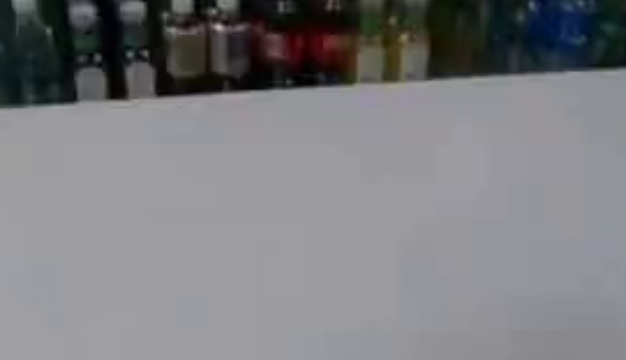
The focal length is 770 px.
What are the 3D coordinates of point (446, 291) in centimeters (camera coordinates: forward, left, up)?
(28.3, -4.9, -4.2)

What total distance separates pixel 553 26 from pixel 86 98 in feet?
2.440

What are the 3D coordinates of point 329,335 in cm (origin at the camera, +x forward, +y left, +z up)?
(25.9, -0.5, -5.4)

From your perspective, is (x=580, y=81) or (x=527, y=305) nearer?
(x=527, y=305)

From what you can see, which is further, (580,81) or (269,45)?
(269,45)

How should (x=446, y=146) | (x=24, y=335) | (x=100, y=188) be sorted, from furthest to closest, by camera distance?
(x=446, y=146) → (x=100, y=188) → (x=24, y=335)

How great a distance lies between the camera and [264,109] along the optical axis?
397 mm

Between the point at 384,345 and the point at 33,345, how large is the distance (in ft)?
0.391

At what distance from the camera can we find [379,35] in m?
1.226

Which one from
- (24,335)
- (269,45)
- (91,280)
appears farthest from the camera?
(269,45)

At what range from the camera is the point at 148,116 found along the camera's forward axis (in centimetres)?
38.7

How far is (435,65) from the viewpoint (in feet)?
4.198

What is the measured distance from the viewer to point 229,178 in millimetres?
340

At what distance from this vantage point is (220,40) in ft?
3.795

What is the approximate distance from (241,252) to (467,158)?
0.126 meters

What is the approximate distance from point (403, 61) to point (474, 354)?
1025 millimetres

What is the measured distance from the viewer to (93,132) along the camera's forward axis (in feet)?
1.220

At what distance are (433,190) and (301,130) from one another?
7.6 centimetres

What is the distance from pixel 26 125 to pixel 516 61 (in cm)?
97.5

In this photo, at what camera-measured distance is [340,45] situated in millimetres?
1210

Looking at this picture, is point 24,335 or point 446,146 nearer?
point 24,335

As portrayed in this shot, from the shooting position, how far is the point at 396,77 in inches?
49.85

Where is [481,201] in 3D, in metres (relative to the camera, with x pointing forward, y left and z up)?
(0.334, -0.071, -0.010)
